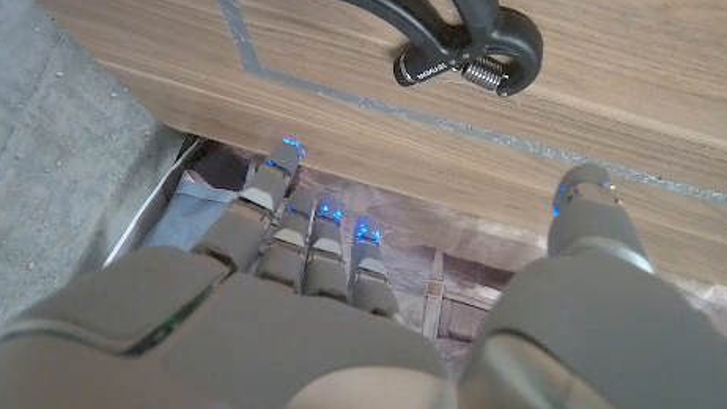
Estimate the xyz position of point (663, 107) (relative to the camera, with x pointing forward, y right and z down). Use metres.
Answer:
(0.260, 0.223, -0.066)

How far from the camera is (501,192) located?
0.486 meters

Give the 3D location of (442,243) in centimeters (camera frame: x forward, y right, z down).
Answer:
(57.1, 13.1, 5.9)

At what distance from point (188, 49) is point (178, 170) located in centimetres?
26.3

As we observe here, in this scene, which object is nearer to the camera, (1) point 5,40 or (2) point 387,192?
(1) point 5,40

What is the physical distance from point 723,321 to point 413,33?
0.773m

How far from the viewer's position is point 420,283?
0.554 meters

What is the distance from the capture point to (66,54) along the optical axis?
41.9cm

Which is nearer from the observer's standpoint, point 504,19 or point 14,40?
point 504,19

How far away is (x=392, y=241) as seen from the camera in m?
0.581

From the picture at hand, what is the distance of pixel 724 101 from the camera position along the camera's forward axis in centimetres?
24.0

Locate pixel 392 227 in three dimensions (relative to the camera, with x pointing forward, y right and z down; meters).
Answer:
(0.590, 0.050, 0.037)

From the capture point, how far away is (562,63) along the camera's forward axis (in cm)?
24.7

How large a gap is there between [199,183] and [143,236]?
0.357 ft

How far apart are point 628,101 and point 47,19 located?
0.568 m

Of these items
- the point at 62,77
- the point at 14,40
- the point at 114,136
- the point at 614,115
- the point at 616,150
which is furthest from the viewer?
the point at 114,136

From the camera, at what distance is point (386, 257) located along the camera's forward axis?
578mm

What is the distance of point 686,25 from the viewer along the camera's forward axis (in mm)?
199

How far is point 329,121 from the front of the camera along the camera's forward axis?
427 millimetres

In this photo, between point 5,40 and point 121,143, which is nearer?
point 5,40

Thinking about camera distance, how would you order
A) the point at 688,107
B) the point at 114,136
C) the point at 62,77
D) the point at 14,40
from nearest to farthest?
1. the point at 688,107
2. the point at 14,40
3. the point at 62,77
4. the point at 114,136

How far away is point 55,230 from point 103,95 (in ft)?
0.586

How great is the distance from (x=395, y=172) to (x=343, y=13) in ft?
0.922
